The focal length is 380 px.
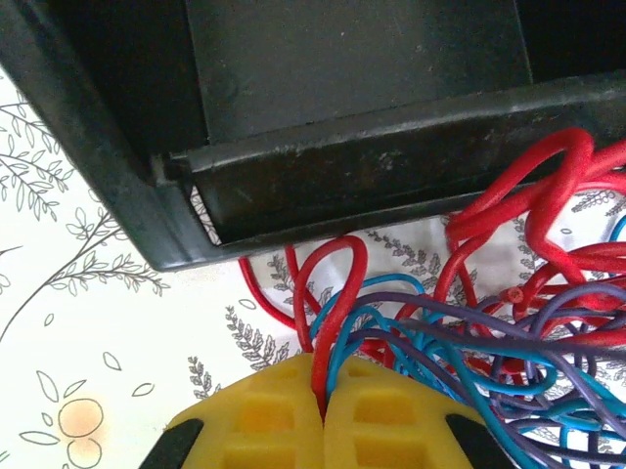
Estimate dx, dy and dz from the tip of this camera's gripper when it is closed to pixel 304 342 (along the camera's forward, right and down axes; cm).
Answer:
(1.4, -0.5, -0.4)

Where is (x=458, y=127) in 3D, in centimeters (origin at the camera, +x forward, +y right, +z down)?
(7.0, 2.6, -2.0)

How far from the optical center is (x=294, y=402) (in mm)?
70

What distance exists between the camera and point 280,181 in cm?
7.2

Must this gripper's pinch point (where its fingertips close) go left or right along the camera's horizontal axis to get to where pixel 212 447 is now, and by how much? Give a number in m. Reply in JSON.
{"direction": "left", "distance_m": 0.017}

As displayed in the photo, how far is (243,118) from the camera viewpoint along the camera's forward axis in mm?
112

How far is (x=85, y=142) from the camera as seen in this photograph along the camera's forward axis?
56 millimetres

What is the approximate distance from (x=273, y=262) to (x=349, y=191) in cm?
4.3

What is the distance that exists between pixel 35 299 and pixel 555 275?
0.483ft

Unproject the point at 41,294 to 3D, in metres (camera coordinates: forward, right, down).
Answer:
(0.110, -0.080, 0.017)

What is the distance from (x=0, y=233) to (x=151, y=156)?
0.08 m

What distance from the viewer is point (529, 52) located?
0.11 m

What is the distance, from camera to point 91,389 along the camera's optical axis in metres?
0.11

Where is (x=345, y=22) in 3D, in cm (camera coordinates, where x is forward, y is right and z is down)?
(11.3, 0.9, -6.3)

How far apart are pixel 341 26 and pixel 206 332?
9.9cm

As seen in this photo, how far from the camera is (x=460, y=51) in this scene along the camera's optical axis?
11.3 centimetres

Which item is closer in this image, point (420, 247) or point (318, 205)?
point (318, 205)

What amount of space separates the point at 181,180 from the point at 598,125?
0.269 feet

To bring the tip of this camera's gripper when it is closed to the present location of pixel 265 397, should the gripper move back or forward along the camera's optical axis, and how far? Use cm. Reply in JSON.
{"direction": "back", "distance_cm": 2.2}

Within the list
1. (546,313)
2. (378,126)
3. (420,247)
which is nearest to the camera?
(378,126)

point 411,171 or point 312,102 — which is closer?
point 411,171

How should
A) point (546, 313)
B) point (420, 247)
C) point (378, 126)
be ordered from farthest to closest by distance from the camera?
point (420, 247), point (546, 313), point (378, 126)

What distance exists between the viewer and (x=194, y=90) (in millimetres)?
106

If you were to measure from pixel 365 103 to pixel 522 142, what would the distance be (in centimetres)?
5.0

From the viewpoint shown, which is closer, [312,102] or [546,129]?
[546,129]

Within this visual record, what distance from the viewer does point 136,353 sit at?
11.0 centimetres

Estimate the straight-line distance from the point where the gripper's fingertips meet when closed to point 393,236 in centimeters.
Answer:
4.4
